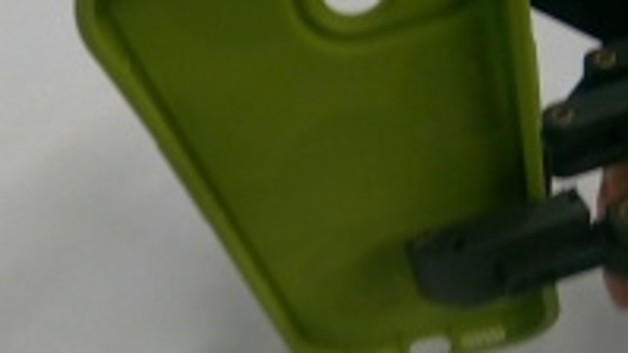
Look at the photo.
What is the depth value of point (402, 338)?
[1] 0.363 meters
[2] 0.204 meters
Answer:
2
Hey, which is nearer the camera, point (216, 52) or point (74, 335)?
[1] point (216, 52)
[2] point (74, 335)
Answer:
1
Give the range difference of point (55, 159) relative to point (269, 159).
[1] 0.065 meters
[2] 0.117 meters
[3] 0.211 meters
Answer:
2
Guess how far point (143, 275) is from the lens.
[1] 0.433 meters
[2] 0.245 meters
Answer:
2
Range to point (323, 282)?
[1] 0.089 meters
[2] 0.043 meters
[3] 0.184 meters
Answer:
3
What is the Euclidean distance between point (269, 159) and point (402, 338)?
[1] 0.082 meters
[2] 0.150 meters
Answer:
1
